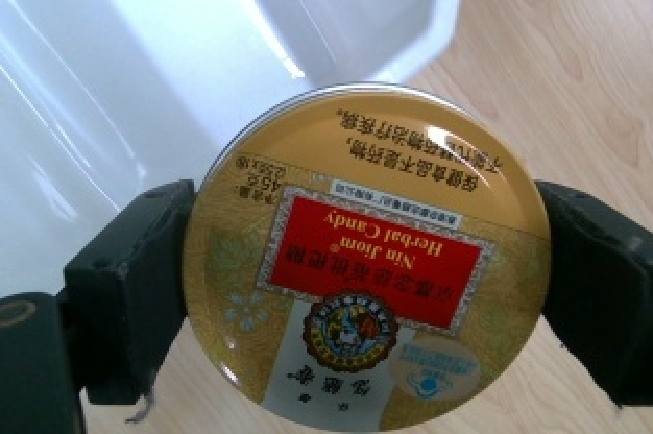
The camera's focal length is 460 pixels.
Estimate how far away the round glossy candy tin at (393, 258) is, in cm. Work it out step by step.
True size ≈ 6.7 cm
Edge pixels: (184, 258), (547, 258)
Apparent size = 547 - 184 = 363 px
Distance = focal length * true size / apparent size = 460 * 6.7 / 363 = 8.5 cm
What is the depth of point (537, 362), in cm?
28.7
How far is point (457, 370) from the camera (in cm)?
8.8
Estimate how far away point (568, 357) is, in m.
0.290
